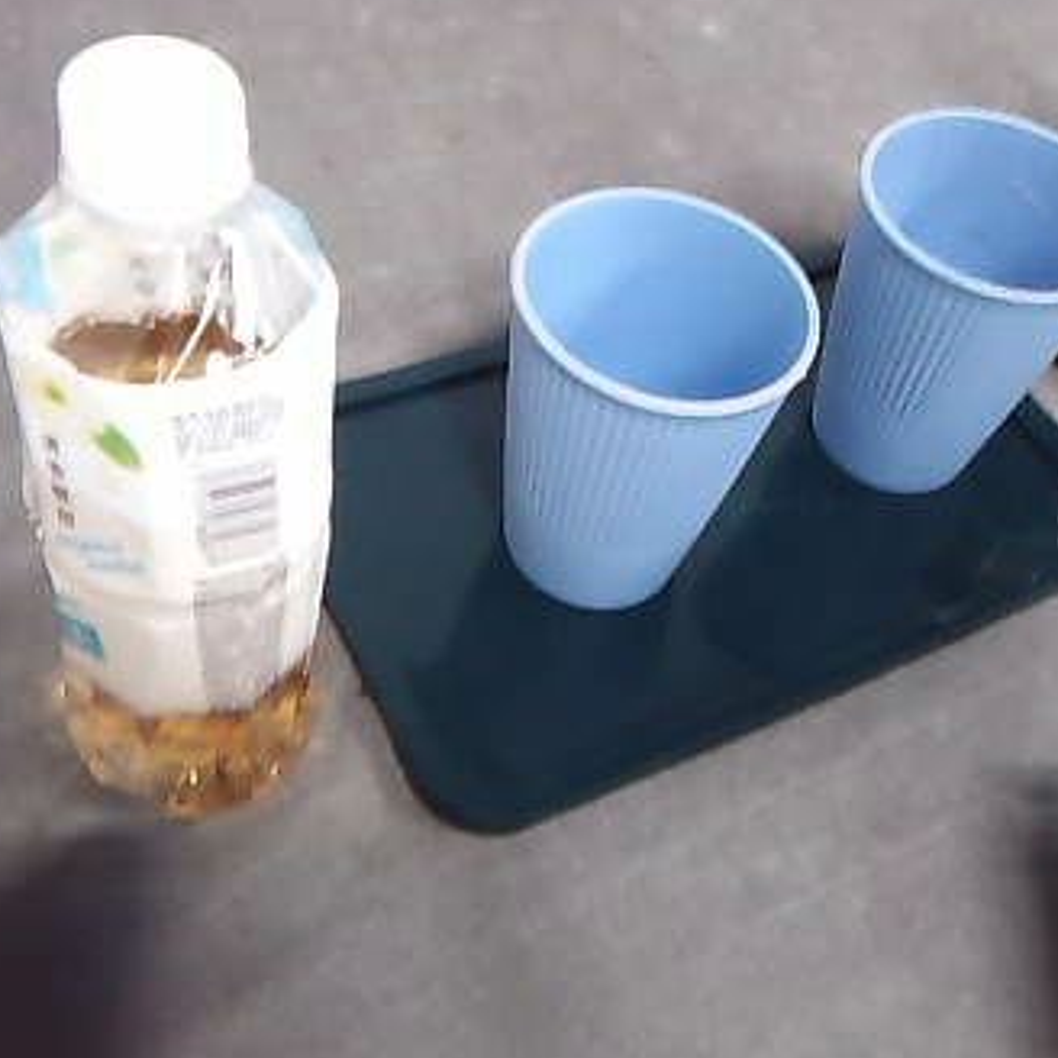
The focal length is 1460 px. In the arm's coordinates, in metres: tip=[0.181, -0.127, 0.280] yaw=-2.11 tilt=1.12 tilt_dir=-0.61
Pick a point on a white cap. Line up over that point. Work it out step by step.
White cap: at (156, 149)
Where the gripper would land: below the picture
Gap right in the picture ≈ -0.069 m
Gap up in the picture ≈ 0.148 m
Picture right, in the arm's axes = (cos(yaw), sin(yaw)) = (cos(-2.11), sin(-2.11)) = (-0.513, -0.858)
Picture up, in the arm's axes = (-sin(yaw), cos(yaw)) = (0.858, -0.513)
Move = gap right × picture right + gap up × picture up = -0.069 × (-0.513, -0.858) + 0.148 × (0.858, -0.513) = (0.162, -0.017) m
Goal = tip + move = (0.181, -0.127) + (0.162, -0.017) = (0.343, -0.144) m
Distance to move = √(0.162² + (-0.017)²) = 0.163 m
Already lined up (within 0.02 m)? 0.163 ≥ 0.02, so no
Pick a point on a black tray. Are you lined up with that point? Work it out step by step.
Black tray: at (527, 704)
Where the gripper would land: below the picture
Gap right in the picture ≈ 0.016 m
Gap up in the picture ≈ 0.177 m
Picture right, in the arm's axes = (cos(yaw), sin(yaw)) = (cos(-2.11), sin(-2.11)) = (-0.513, -0.858)
Picture up, in the arm's axes = (-sin(yaw), cos(yaw)) = (0.858, -0.513)
Move = gap right × picture right + gap up × picture up = 0.016 × (-0.513, -0.858) + 0.177 × (0.858, -0.513) = (0.144, -0.105) m
Goal = tip + move = (0.181, -0.127) + (0.144, -0.105) = (0.325, -0.232) m
Distance to move = √(0.144² + (-0.105)²) = 0.178 m
Lined up (within 0.02 m)? 0.178 ≥ 0.02, so no
